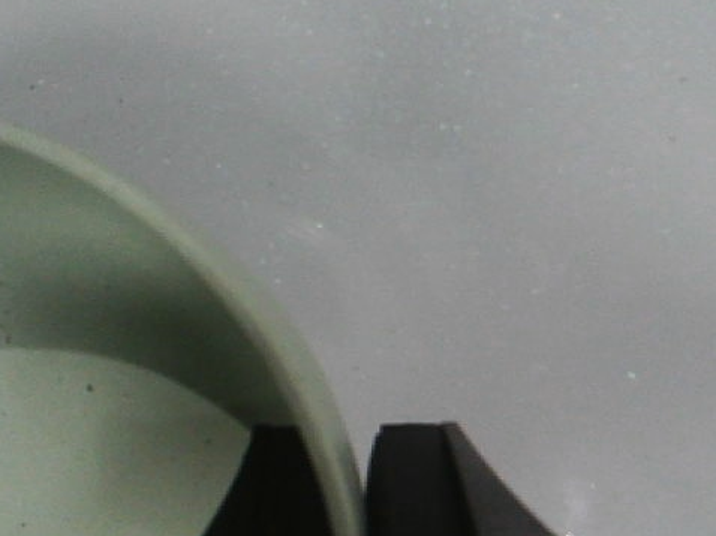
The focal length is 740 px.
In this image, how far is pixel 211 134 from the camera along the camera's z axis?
0.17 meters

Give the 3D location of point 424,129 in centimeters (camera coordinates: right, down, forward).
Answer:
(1.4, -3.0, 16.1)

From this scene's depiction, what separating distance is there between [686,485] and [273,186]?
10.7cm

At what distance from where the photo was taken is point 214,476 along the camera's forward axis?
14.3cm

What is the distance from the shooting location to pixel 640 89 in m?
0.15

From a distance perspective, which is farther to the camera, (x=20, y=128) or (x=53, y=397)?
(x=20, y=128)

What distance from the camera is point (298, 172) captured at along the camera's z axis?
0.539ft

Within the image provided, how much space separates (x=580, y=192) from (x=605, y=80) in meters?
0.02

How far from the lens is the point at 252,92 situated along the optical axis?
0.17 m

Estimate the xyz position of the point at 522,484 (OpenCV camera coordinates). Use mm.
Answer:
(35, 46, 156)

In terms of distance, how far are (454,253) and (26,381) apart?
0.302ft

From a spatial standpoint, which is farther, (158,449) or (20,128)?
(20,128)

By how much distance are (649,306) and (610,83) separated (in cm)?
4.7

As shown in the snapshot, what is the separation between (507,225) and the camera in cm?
15.8

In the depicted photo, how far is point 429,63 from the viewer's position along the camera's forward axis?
0.16 m

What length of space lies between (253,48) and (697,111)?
0.310 feet

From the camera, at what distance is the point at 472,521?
86 millimetres

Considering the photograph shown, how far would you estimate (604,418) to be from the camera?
0.15m

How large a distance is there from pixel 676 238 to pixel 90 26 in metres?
0.14

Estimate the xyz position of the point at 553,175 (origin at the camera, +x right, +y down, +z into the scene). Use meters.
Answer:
(0.041, -0.019, 0.156)
